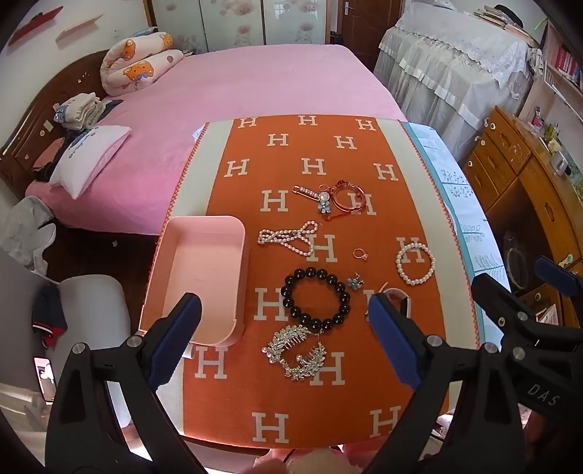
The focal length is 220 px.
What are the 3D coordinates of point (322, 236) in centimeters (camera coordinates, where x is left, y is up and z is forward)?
(-5.6, -1.2, 34.6)

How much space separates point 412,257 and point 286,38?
9.222 feet

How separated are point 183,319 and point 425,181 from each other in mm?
490

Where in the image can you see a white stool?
(91, 310)

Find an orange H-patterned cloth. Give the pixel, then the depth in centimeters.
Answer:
[321, 408], 21.5 centimeters

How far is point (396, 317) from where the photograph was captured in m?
0.084

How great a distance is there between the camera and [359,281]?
0.294m

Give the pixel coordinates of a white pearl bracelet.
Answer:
(415, 263)

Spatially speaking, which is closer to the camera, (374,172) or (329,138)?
(374,172)

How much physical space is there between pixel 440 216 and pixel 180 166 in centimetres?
73.1

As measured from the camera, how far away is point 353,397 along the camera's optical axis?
220mm

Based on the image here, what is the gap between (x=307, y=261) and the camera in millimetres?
326

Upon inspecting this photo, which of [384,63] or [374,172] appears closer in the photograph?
[374,172]

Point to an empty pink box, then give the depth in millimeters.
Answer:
[202, 277], 314 millimeters

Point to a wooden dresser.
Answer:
(528, 190)

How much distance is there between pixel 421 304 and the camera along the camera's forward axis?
28.0cm

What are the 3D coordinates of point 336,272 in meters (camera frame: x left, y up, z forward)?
(-0.072, -0.063, 0.314)

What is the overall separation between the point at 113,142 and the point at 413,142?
1089mm

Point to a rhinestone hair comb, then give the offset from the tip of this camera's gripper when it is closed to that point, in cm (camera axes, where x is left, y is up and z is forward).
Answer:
(309, 368), offset (-3.0, -14.1, 11.3)

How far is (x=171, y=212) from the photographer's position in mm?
380

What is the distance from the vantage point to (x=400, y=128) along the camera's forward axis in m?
0.509

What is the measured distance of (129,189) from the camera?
2.107ft

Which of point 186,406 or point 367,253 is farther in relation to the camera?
point 367,253
